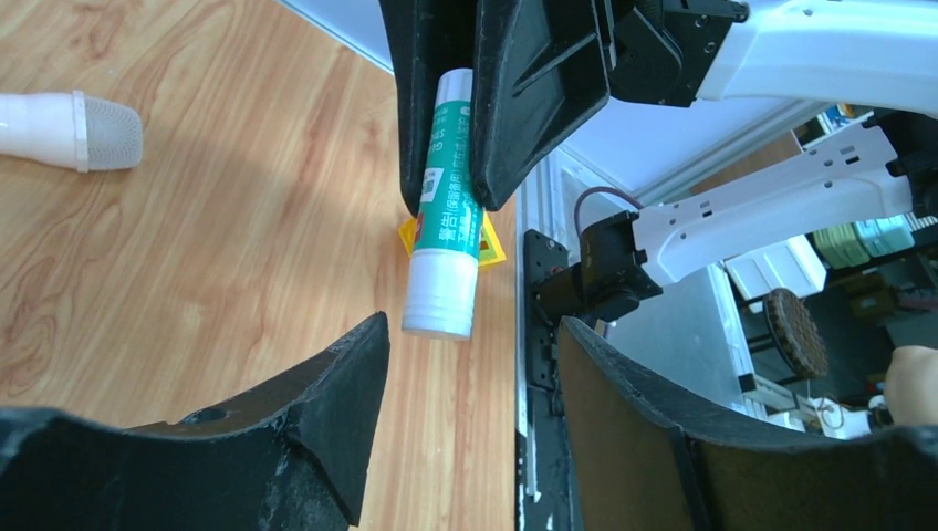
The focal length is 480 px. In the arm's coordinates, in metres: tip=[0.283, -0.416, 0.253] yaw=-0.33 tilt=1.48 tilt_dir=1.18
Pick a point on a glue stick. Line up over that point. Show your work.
Glue stick: pixel (444, 260)
Spot straight below the gripper: (261, 455)
Offset right in the picture: about -0.023 m, ignoring height (the point only appears right of the landing spot because of the viewpoint)
Offset up in the picture: about 0.005 m
Picture right, in the arm's axes = (cos(yaw), sin(yaw)) = (cos(-0.33), sin(-0.33)) = (0.946, -0.324)
Picture up, in the arm's axes = (-sin(yaw), cos(yaw)) = (0.324, 0.946)
Move = offset right * picture right + offset up * picture up = -0.023 * (0.946, -0.324) + 0.005 * (0.324, 0.946) = (-0.020, 0.012) m
Target = tip + move = (0.283, -0.416) + (-0.020, 0.012) = (0.263, -0.404) m
Distance to move = sqrt((-0.020)^2 + 0.012^2) = 0.023 m
Lined up before moving (within 0.02 m)? 0.023 >= 0.02, so no
